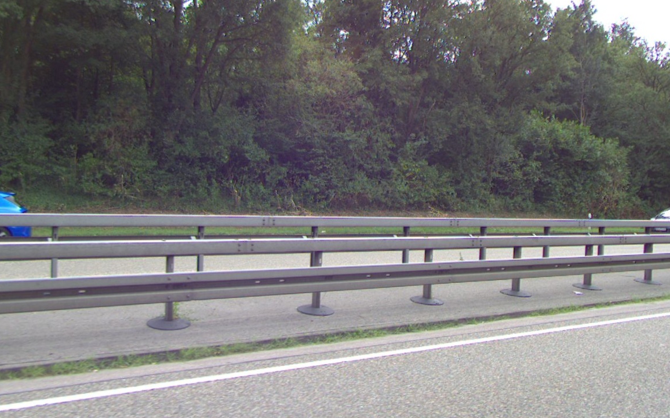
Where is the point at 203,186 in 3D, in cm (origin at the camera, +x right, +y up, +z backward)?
(-587, 95, -2497)

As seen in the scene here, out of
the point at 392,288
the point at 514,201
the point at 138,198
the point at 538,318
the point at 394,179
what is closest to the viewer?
the point at 538,318

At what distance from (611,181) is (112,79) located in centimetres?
3567

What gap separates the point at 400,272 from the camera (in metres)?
8.02

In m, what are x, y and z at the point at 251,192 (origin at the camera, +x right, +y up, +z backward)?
(-4.08, 0.77, -27.62)

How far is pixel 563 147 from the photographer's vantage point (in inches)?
1530

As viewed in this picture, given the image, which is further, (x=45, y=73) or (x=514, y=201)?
(x=514, y=201)

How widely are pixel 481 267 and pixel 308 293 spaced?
2.77 meters

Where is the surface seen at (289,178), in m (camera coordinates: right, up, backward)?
(-2.51, 1.61, -30.73)

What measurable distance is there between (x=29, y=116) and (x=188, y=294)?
19.3 meters

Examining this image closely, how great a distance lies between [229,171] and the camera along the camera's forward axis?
26.0 metres

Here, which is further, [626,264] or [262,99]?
[262,99]

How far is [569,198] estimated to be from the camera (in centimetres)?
4009

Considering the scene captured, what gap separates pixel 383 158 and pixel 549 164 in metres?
13.0

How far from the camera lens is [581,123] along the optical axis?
38.8 meters

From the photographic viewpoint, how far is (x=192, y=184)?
82.6 ft

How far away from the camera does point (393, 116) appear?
34147 mm

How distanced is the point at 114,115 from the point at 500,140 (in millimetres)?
25970

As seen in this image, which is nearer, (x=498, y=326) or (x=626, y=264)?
(x=498, y=326)

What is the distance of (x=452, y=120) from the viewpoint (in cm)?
3374

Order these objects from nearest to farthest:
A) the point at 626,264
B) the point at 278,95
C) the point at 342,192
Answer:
the point at 626,264 < the point at 342,192 < the point at 278,95

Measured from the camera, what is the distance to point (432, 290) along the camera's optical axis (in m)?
9.11

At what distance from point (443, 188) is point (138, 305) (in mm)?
28157
